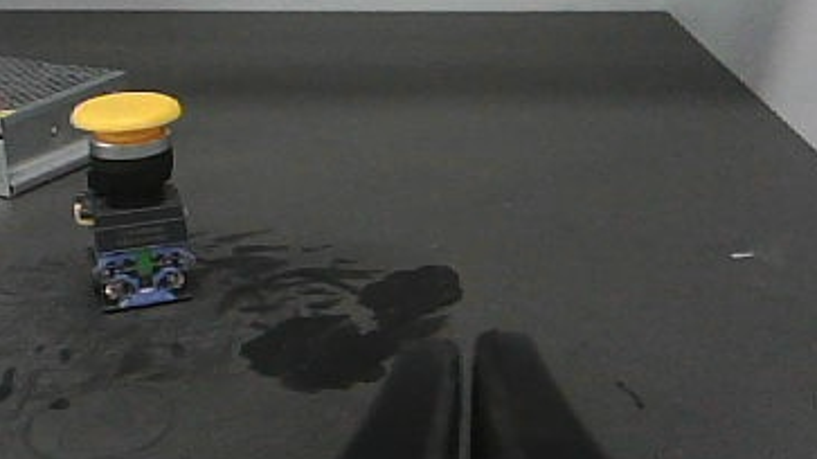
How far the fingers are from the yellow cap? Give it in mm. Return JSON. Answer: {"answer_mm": 308}
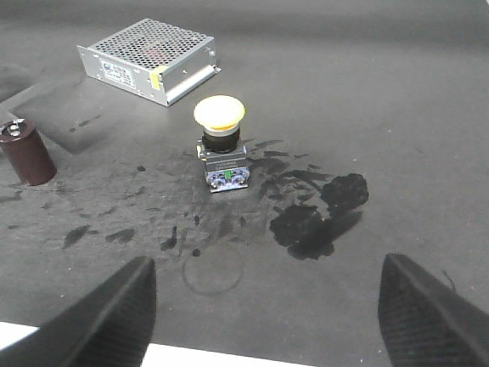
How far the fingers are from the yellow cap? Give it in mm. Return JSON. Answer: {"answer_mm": 218}
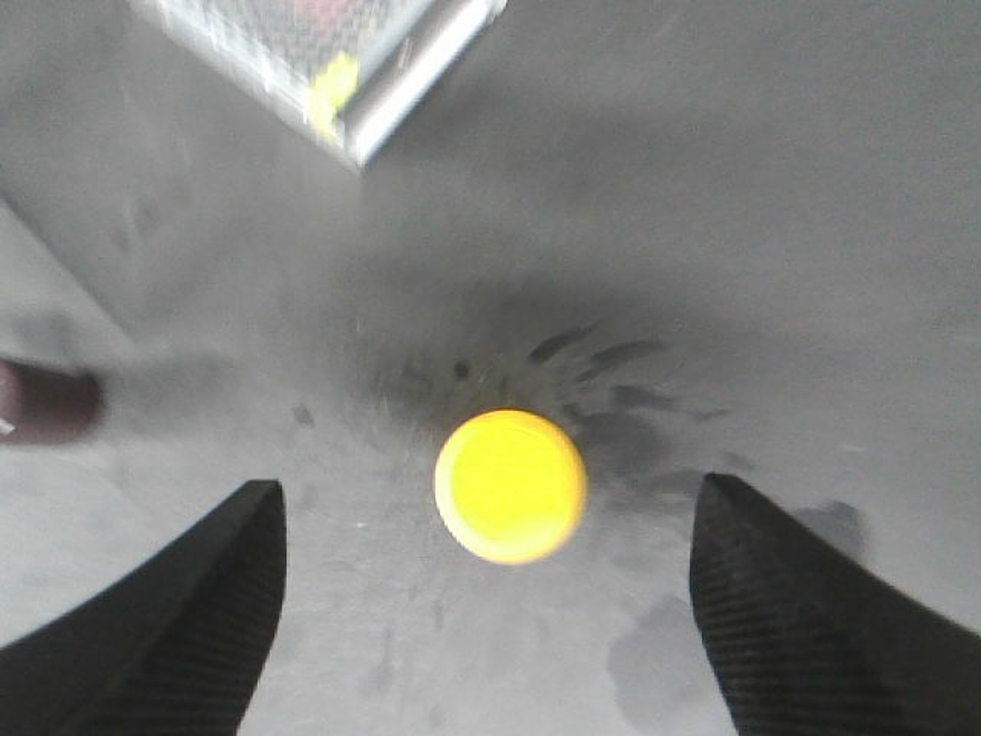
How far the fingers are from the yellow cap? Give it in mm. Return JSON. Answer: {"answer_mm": 76}
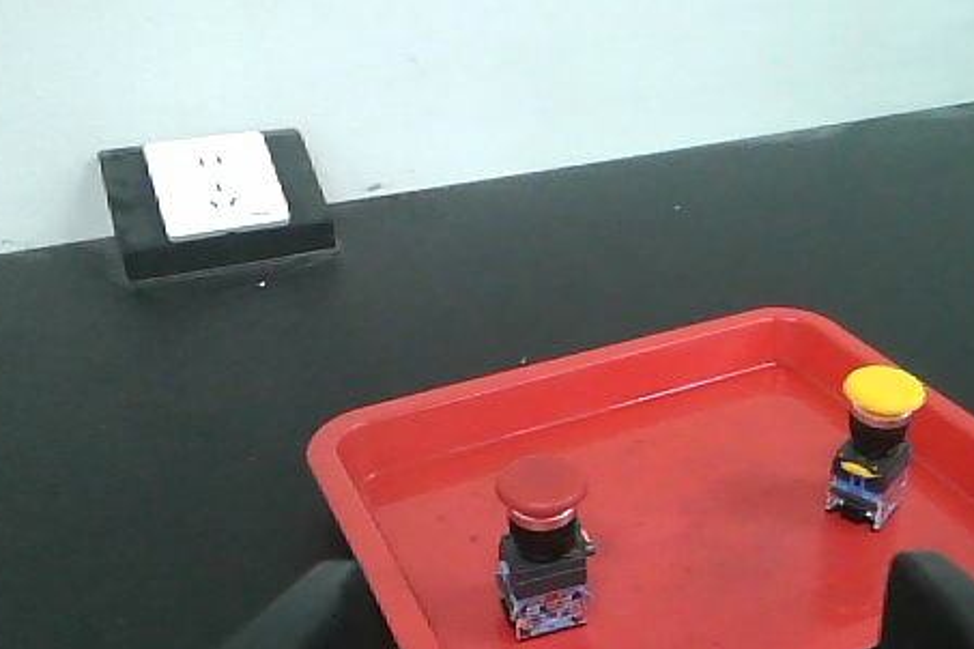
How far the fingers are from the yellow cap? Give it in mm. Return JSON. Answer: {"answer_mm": 412}
